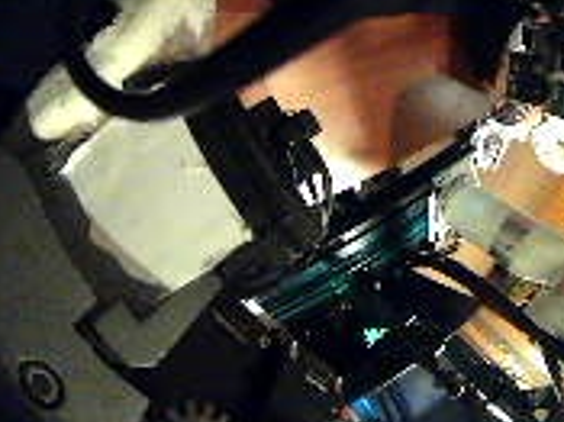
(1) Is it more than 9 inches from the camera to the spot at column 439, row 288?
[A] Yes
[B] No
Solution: A
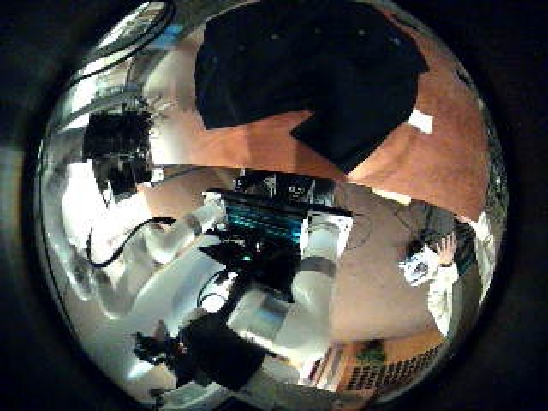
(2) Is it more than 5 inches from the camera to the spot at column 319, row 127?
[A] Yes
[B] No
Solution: A
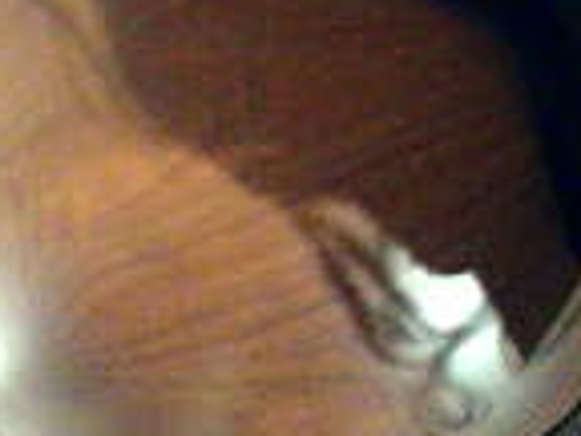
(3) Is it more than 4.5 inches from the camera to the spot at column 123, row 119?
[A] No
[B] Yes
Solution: A
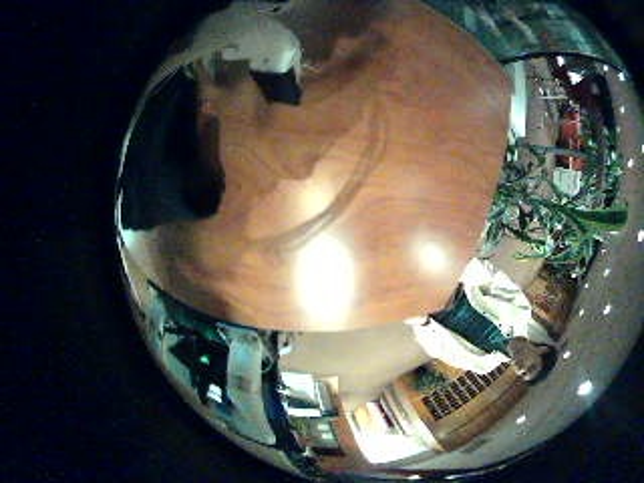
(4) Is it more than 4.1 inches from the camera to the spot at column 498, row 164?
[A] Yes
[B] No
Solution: A
